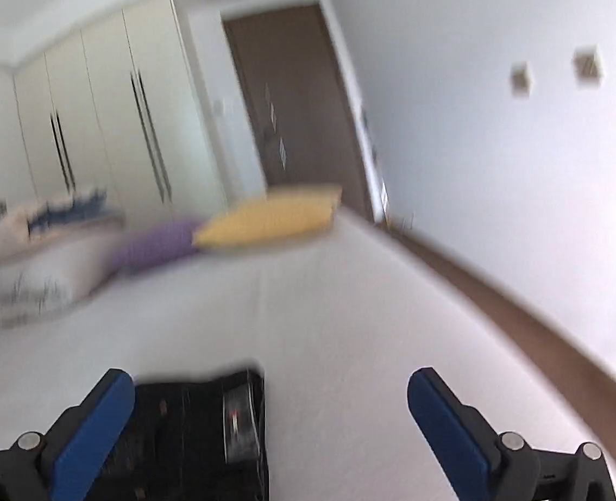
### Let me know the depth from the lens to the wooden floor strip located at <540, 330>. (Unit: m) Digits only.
1.251

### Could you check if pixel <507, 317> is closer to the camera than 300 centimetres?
Yes.

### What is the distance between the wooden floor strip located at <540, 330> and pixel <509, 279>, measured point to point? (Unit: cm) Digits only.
31.6

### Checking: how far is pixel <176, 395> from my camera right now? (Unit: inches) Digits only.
15.3

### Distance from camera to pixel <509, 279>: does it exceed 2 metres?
No.

